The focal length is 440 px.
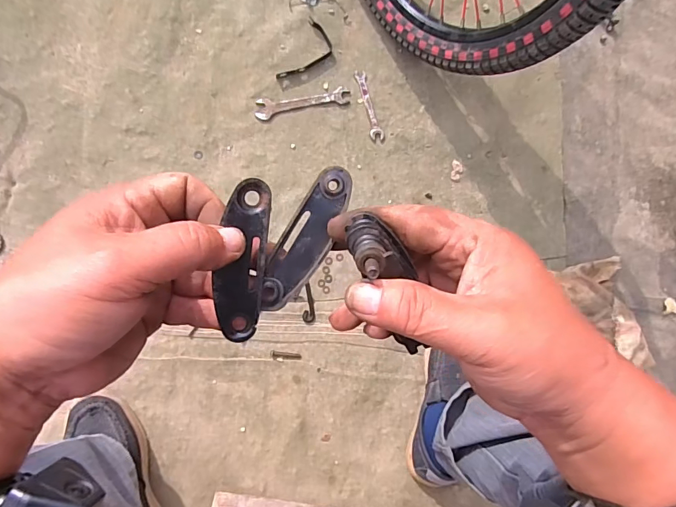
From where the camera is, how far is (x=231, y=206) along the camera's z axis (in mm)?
222

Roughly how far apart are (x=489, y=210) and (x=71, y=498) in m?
0.679

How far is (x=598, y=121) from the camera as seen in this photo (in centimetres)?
76.6

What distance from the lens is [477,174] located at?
0.727 m

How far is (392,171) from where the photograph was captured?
0.708m

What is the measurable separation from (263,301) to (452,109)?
60.5 centimetres

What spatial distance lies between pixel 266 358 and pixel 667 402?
0.550 meters

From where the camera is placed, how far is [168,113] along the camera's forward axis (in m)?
0.661

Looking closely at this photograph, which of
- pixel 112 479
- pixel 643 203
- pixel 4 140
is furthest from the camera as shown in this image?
pixel 643 203

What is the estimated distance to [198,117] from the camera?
671 mm

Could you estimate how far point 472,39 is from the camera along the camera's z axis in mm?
589

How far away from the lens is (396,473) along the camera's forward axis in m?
0.687

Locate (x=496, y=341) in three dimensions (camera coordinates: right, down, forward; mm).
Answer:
(64, 36, 177)

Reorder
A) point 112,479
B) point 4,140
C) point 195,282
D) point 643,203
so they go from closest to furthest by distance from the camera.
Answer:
point 195,282, point 112,479, point 4,140, point 643,203

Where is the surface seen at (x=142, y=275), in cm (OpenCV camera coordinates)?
(-8.0, 0.9, 18.1)

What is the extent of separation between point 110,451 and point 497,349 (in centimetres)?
53.8

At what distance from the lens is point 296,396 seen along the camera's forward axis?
674mm

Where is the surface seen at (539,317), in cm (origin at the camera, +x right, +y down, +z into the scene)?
(8.4, 2.7, 18.2)

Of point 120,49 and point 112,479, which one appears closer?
point 112,479

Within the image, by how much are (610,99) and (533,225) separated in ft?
0.913

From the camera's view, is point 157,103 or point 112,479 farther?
point 157,103

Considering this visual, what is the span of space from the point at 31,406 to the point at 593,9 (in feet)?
1.883

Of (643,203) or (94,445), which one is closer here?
(94,445)
